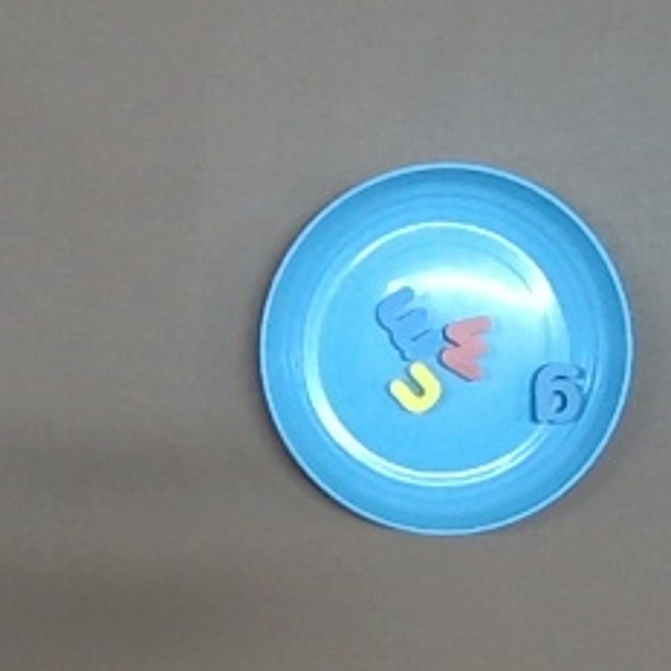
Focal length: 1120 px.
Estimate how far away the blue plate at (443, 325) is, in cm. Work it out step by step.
Physical size ≈ 19.6 cm
Edges: (315, 480), (577, 218)
Size in the image = sqrt((577 - 315)^2 + (480 - 218)^2) = 371 px
Distance from the camera = focal length * physical size / size in the image = 1120 * 19.6 / 371 = 59.2 cm
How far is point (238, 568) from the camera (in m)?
0.63
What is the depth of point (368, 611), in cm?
62.8
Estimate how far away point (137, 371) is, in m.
0.62
